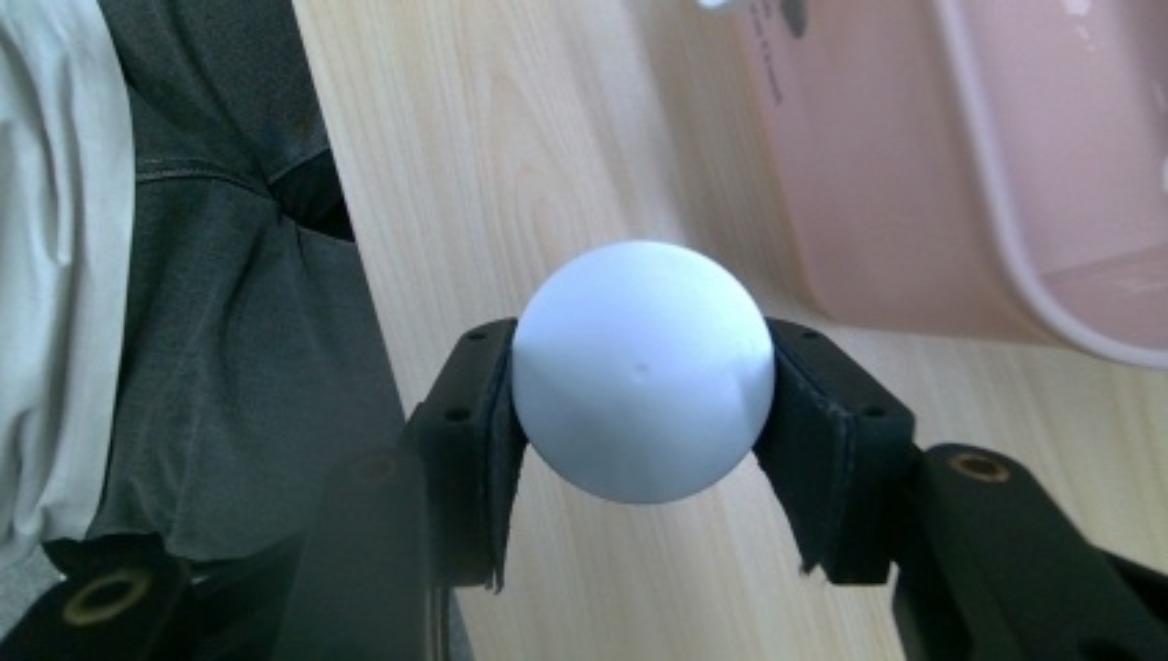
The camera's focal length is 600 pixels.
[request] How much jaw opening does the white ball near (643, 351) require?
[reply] 0.039 m
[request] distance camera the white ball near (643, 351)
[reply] 0.086 m
